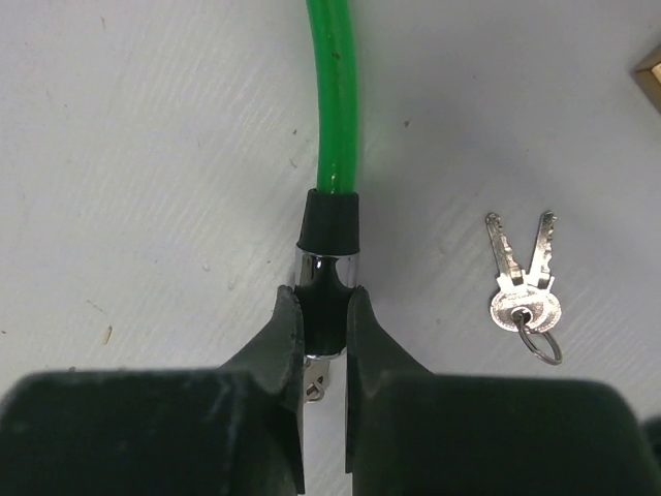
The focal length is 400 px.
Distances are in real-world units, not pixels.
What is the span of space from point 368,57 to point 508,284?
0.304 feet

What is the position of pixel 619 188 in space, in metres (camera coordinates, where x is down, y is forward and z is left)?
(-0.021, 0.132, -0.096)

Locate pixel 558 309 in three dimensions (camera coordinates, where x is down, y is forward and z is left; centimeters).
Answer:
(2.1, 14.5, -8.2)

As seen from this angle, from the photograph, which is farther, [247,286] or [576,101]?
[247,286]

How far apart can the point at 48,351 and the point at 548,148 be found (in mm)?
221

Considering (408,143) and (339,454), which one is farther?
(339,454)

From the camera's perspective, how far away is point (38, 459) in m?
0.030

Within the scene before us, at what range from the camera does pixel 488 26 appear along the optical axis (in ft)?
0.409

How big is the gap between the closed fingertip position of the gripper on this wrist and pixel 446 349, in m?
0.051

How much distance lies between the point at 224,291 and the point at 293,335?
7.1 cm

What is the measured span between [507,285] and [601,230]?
0.118 ft

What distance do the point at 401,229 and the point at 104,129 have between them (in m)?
0.116

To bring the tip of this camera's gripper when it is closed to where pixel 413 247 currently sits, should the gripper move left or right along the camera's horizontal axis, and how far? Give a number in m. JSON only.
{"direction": "right", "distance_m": 0.031}

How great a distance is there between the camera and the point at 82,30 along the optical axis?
141 mm

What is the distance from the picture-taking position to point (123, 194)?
0.155m

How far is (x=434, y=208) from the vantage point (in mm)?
142

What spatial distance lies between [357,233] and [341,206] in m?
0.012

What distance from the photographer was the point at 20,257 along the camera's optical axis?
169 millimetres

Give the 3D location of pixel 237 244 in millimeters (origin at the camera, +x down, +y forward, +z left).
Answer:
(-3, 155, 37)

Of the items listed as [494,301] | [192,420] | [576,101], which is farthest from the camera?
[494,301]

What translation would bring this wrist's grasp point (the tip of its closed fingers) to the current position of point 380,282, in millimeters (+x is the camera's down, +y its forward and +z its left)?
(-6, 2, -20)

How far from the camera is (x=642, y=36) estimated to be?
120 millimetres

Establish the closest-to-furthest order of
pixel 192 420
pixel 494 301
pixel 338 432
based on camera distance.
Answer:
pixel 192 420
pixel 494 301
pixel 338 432

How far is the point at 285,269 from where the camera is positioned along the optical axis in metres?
0.155

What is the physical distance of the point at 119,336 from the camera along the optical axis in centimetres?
17.3

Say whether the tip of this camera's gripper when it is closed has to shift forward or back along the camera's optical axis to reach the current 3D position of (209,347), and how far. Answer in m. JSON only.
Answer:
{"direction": "forward", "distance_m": 0.020}

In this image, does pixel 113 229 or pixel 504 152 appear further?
pixel 113 229
